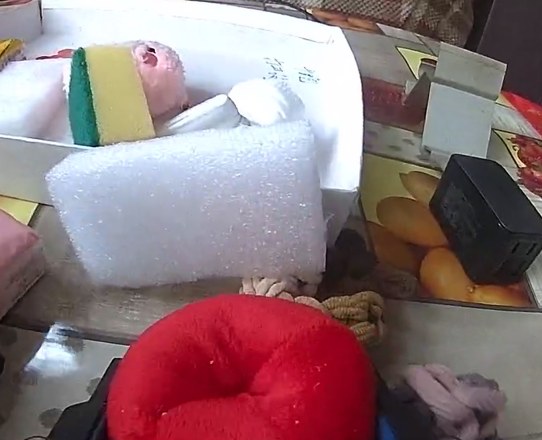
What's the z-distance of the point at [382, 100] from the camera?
31.0cm

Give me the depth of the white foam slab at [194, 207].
11.5cm

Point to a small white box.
[462, 100]

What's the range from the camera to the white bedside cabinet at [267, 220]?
I can't spot any white bedside cabinet.

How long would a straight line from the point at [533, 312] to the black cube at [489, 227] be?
5.0cm

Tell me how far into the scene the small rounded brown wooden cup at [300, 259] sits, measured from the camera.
This photo doesn't show any small rounded brown wooden cup.

